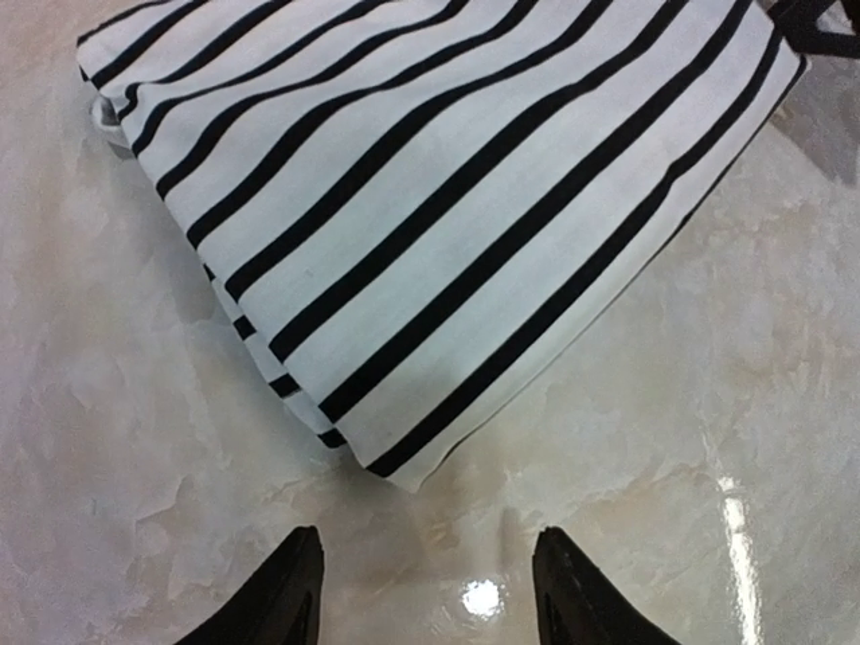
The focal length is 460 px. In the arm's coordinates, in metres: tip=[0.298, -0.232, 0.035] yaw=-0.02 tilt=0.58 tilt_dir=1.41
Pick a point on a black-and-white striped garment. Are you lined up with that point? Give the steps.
Black-and-white striped garment: pixel (417, 188)
Spot straight below the gripper: (417, 510)
Error right in the image ≈ -0.003 m
Error up in the image ≈ 0.084 m
Image right, in the arm's axes = (cos(yaw), sin(yaw)) = (cos(-0.02), sin(-0.02)) = (1.000, -0.020)
Image up, in the arm's axes = (-sin(yaw), cos(yaw)) = (0.020, 1.000)
Move = error right × image right + error up × image up = -0.003 × (1.000, -0.020) + 0.084 × (0.020, 1.000) = (-0.001, 0.084) m
New position = tip + move = (0.298, -0.232) + (-0.001, 0.084) = (0.297, -0.148) m
Length of the move = √((-0.001)² + 0.084²) = 0.084 m
Lined up (within 0.02 m)? 0.084 ≥ 0.02, so no
